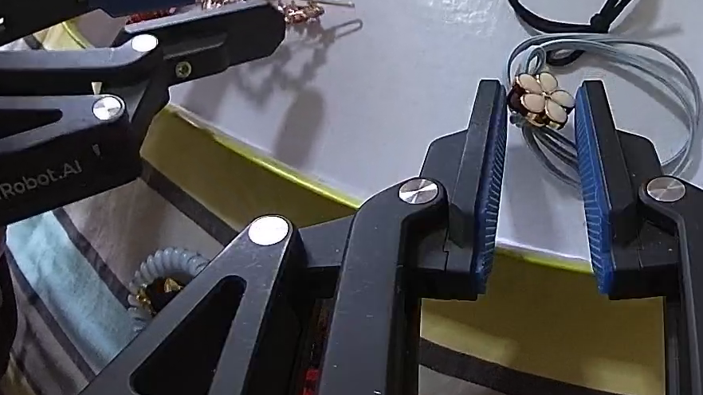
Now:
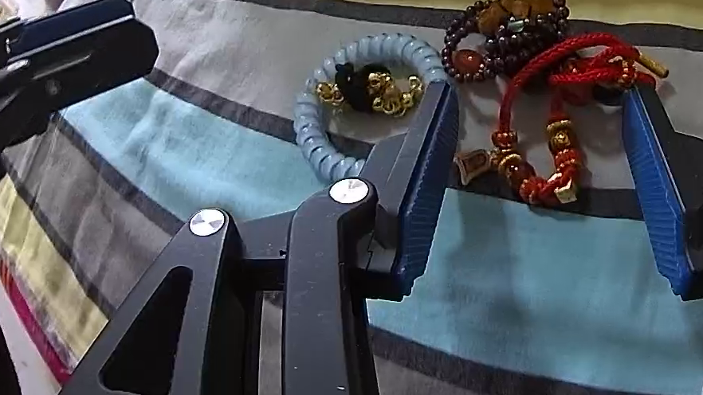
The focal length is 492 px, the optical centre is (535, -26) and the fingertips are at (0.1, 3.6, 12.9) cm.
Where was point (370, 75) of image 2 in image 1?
[166, 283]
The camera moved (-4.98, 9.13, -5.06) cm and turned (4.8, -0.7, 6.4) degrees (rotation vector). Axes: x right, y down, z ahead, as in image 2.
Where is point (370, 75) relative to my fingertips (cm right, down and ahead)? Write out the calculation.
Match in image 1: (166, 283)
Lens distortion: too large to triangulate
Estimated depth ~ 13.6 cm
Right of the camera ~ -4.8 cm
Down from the camera ~ 3.0 cm
Offset = (right, down, depth) - fingertips = (-4.8, 3.0, 13.6) - (0.1, 3.6, 12.9) = (-4.9, -0.6, 0.7) cm
Is that point where the fingertips would close? maybe
